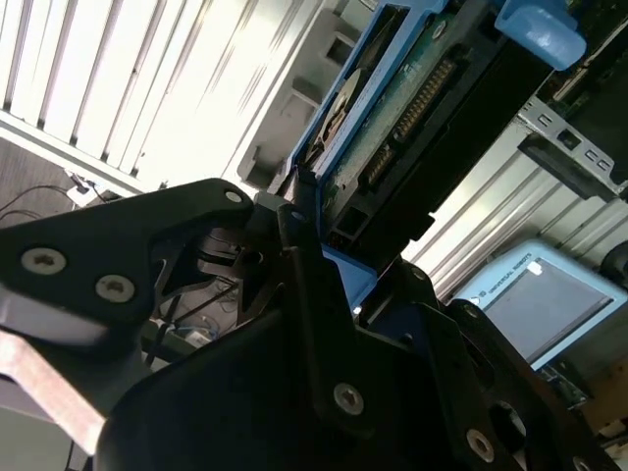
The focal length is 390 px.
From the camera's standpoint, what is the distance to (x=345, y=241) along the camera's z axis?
0.435 feet

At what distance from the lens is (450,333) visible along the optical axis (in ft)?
0.316

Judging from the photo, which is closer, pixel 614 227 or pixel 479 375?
pixel 479 375

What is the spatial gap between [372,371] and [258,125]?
17.19 inches

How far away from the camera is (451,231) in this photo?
1.807ft

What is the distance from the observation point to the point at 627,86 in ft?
1.288

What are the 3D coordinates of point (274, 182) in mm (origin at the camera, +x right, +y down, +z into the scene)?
(-45, -62, 465)

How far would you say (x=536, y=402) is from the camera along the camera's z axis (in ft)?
0.310

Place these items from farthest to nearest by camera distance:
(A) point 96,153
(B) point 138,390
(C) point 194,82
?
(A) point 96,153 > (C) point 194,82 > (B) point 138,390

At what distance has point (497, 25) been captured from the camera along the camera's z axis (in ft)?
0.311

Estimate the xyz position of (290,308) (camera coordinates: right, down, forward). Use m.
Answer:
(-0.004, 0.016, 0.083)

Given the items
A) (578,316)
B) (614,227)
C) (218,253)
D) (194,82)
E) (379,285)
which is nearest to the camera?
(218,253)

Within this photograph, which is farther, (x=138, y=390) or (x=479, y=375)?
(x=479, y=375)

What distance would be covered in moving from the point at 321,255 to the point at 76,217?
0.056 m

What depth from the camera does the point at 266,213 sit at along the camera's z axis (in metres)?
0.118

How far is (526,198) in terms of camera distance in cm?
52.2

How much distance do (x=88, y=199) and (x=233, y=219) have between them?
5.173 feet

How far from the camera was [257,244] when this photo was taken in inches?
4.33

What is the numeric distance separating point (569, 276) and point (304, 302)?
600 millimetres

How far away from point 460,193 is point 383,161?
0.434 meters

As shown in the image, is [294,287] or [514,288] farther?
[514,288]

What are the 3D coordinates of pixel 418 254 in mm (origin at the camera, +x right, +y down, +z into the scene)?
(156, 31, 573)

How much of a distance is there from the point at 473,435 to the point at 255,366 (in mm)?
42
